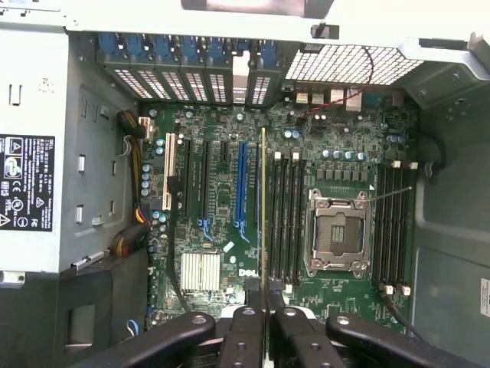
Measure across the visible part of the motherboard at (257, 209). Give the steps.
Actual size ~ 30.8 cm
Opposite edges: (148, 208), (412, 212)
Apparent size = sqrt((412 - 148)**2 + (212 - 208)**2) = 264 px
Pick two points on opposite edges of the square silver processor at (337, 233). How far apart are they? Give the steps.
Actual size ~ 8.2 cm
Opposite edges: (336, 270), (338, 199)
Apparent size = sqrt((338 - 336)**2 + (270 - 199)**2) = 71 px
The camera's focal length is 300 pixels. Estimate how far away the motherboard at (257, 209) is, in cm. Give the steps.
Distance = focal length * actual size / apparent size = 300 * 30.8 / 264 = 35.0 cm
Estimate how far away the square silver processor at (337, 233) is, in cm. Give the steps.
Distance = focal length * actual size / apparent size = 300 * 8.2 / 71 = 34.6 cm
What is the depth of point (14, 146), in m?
0.200
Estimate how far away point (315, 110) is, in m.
0.353
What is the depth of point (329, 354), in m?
0.079
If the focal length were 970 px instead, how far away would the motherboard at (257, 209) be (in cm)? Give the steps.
Distance = focal length * actual size / apparent size = 970 * 30.8 / 264 = 113.2 cm
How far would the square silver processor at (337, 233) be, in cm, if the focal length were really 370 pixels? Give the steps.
Distance = focal length * actual size / apparent size = 370 * 8.2 / 71 = 42.7 cm
